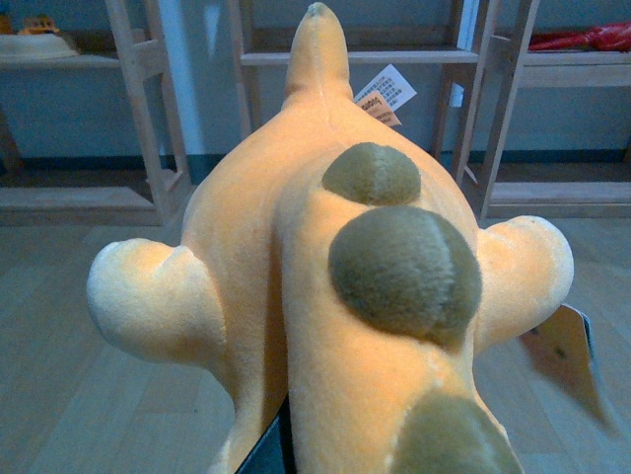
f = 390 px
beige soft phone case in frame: False
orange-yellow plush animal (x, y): <297, 268>
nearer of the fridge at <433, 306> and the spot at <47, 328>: Not in frame
